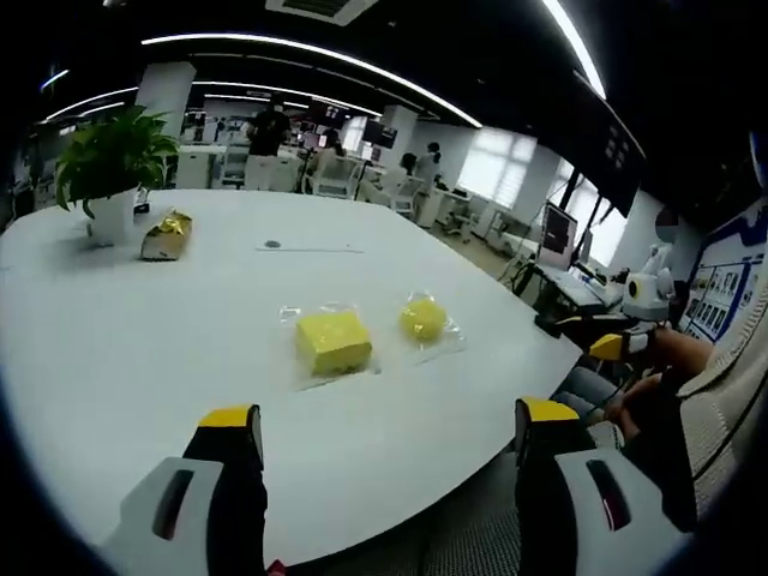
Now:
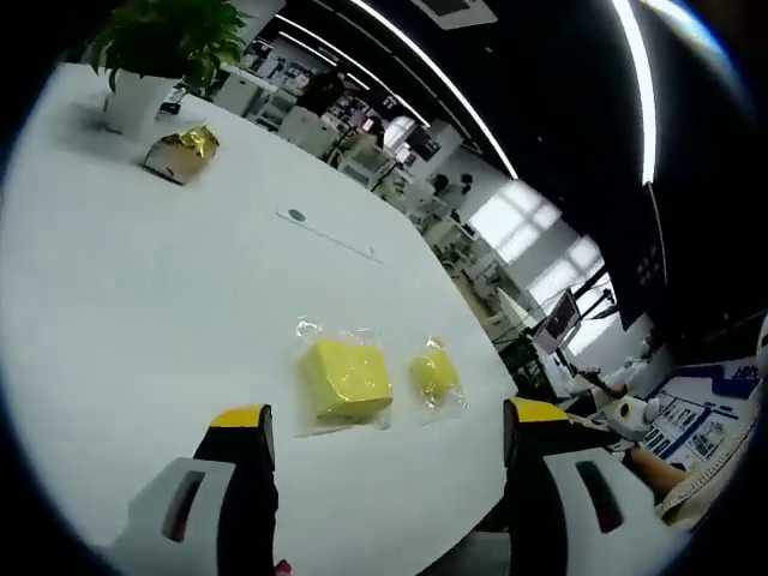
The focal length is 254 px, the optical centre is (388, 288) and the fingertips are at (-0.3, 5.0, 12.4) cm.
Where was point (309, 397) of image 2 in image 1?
[302, 360]
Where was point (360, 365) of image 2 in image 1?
[336, 326]
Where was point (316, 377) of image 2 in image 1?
[303, 344]
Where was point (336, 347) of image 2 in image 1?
[314, 320]
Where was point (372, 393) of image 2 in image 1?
[348, 341]
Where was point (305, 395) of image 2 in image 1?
[299, 359]
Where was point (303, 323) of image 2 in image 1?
[283, 310]
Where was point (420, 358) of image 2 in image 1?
[403, 310]
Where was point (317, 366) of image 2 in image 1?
[302, 337]
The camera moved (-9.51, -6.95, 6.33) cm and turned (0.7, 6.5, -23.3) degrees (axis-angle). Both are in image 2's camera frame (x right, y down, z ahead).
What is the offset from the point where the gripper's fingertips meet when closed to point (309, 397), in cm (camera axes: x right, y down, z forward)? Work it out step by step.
Match in image 1: (302, 360)
Lens distortion: too large to triangulate
Estimated depth ≈ 23.7 cm
Right of the camera ≈ -8.3 cm
Down from the camera ≈ 11.4 cm
Offset = (right, down, depth) - fingertips = (-8.3, 11.4, 23.7) - (-0.3, 5.0, 12.4) = (-8.0, 6.4, 11.3) cm
Between the fingers? no
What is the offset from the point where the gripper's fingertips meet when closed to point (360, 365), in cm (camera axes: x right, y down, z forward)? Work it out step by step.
Match in image 1: (336, 326)
Lens distortion: small
With the camera's turn undone = (336, 326) rotated by (-0.7, -6.5, 23.3) degrees = (294, 300)
Parallax in x = 294 - 360 = -66 px
Pixels from centre = 294 - 388 = -94 px
Depth = (focal length × move right - pixels from centre × move ahead) / parallax = (254 × (-9.51) - (-94) × 6.33) / (-66) = (-2415.54 - (-595.02)) / (-66) = -1820.52 / (-66) = 27.6 cm
Right of the camera ≈ -3.2 cm
Down from the camera ≈ 8.7 cm
Offset = (right, down, depth) - fingertips = (-3.2, 8.7, 27.6) - (-0.3, 5.0, 12.4) = (-2.9, 3.7, 15.2) cm
Between the fingers? no
